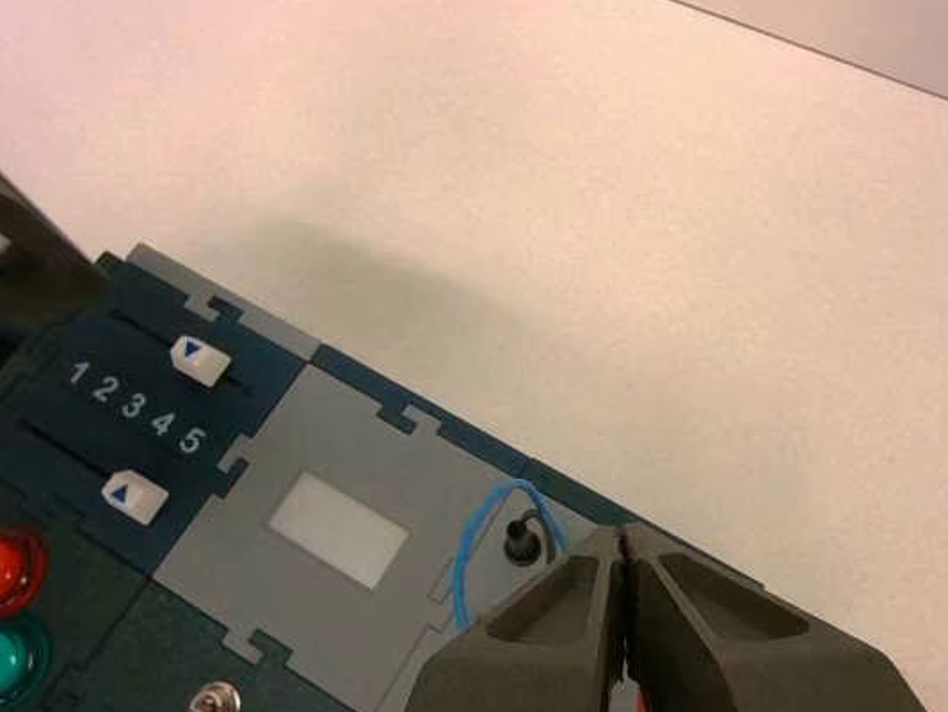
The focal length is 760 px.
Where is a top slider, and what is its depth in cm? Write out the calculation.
Position in the image: (201, 360)
Opposite edges: (171, 347), (223, 373)
Size in pixels = √((223 - 171)² + (373 - 347)²) = 58 px
Real size ≈ 2.3 cm
Distance = focal length · real size / size in pixels = 760 · 2.3 / 58 = 30.1 cm
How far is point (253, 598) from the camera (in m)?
0.27
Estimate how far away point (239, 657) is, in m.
0.27
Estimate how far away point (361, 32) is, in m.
0.47
